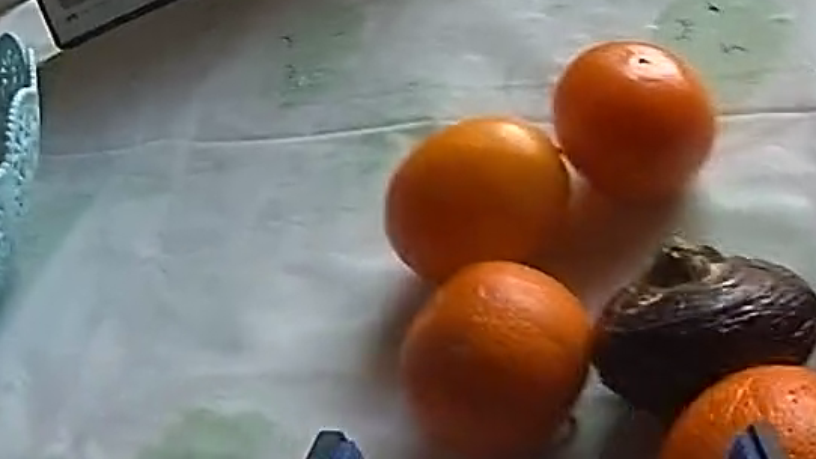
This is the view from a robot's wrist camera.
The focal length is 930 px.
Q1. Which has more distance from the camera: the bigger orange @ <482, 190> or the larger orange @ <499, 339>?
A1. The bigger orange.

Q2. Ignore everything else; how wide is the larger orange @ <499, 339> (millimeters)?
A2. Around 34 millimeters.

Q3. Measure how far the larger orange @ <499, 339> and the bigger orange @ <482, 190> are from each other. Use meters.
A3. Around 0.047 meters.

